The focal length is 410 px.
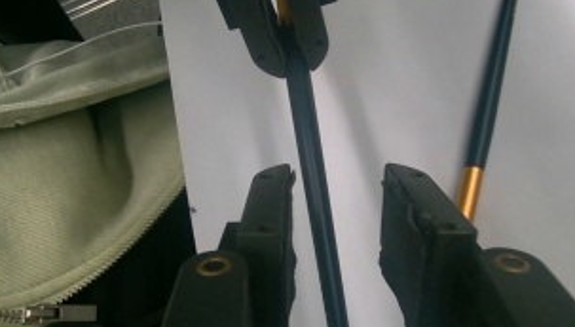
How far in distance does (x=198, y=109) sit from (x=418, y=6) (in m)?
0.12

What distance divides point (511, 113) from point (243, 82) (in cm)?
12.3

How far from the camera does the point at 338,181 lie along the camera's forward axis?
0.585ft

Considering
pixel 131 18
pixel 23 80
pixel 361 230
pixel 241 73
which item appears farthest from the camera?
pixel 131 18

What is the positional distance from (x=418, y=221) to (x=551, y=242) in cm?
10.1

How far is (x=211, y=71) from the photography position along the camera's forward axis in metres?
0.22

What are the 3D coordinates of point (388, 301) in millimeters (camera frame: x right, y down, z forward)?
(39, 53, 156)

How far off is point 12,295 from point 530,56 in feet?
0.83

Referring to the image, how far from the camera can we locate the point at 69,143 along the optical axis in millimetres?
250

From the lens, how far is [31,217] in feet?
0.69

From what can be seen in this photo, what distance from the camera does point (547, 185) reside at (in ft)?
0.50

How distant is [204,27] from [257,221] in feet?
0.59

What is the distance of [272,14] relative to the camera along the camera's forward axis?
12.6cm

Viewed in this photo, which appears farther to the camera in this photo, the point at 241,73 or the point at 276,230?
the point at 241,73

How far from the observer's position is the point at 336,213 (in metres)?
0.17

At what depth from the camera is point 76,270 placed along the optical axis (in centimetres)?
21.0

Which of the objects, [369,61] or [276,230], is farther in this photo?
[369,61]

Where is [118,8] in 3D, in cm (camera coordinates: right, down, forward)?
(-52.9, -48.5, 132.0)

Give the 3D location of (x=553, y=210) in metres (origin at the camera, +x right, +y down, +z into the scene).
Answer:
(0.100, 0.017, 0.150)

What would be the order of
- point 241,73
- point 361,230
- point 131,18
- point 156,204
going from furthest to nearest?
point 131,18 > point 156,204 > point 241,73 > point 361,230

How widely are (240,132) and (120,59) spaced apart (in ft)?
0.42

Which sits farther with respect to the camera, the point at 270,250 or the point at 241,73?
the point at 241,73

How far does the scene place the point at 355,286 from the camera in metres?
0.16
